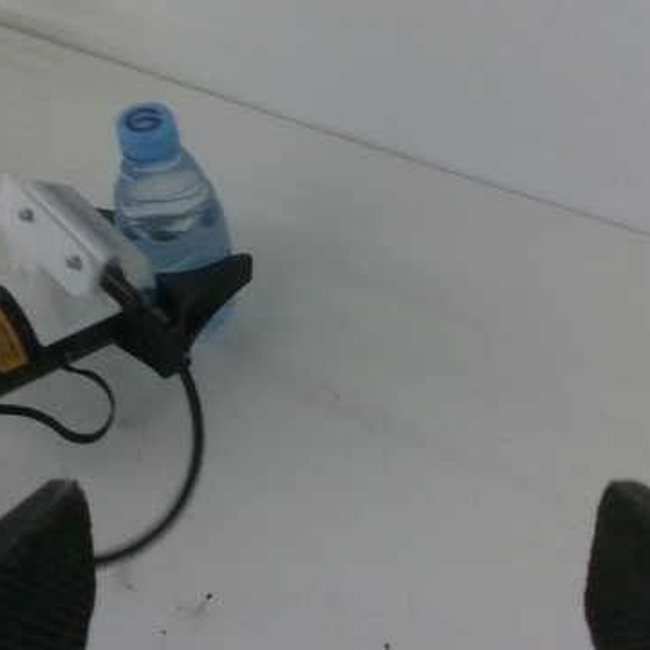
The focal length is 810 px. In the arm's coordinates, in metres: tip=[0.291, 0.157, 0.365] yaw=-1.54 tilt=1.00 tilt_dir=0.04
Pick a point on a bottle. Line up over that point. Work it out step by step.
Bottle: pixel (170, 213)
Spot straight below the gripper: below the image
Offset right in the image ≈ -0.078 m
Offset up in the image ≈ 0.278 m
Image right, in the arm's axes = (cos(yaw), sin(yaw)) = (cos(-1.54), sin(-1.54)) = (0.031, -1.000)
Image up, in the arm's axes = (-sin(yaw), cos(yaw)) = (1.000, 0.031)
Move = offset right × image right + offset up × image up = -0.078 × (0.031, -1.000) + 0.278 × (1.000, 0.031) = (0.276, 0.087) m
Target = tip + move = (0.291, 0.157) + (0.276, 0.087) = (0.567, 0.244) m
Length of the move = √(0.276² + 0.087²) = 0.289 m
Lined up already (within 0.02 m)? 0.289 ≥ 0.02, so no
